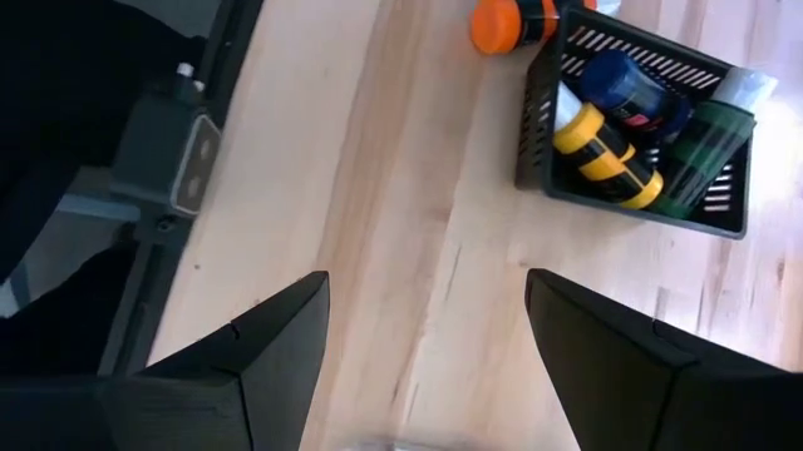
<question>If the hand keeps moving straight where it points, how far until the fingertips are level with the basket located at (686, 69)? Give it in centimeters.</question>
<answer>~18.2cm</answer>
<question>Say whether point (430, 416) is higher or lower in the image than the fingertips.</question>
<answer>lower</answer>
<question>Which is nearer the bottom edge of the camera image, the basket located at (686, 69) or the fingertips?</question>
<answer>the fingertips</answer>
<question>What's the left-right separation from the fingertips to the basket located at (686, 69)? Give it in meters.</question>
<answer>0.173m right</answer>
